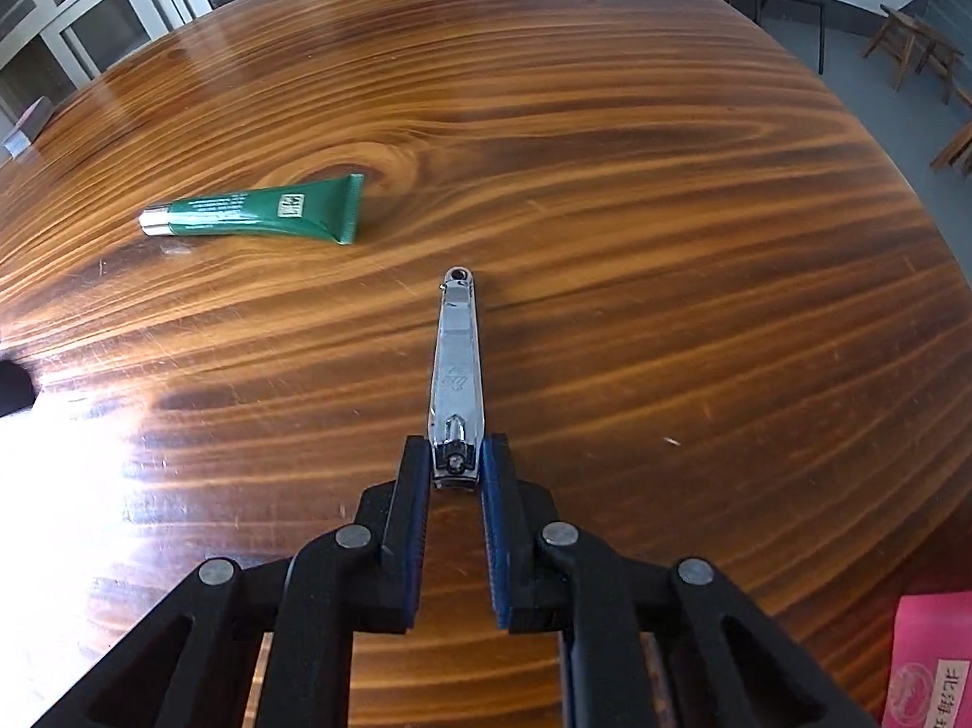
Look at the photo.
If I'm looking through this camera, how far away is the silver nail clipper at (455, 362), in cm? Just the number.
13.3

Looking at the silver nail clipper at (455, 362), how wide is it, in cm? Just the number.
1.5

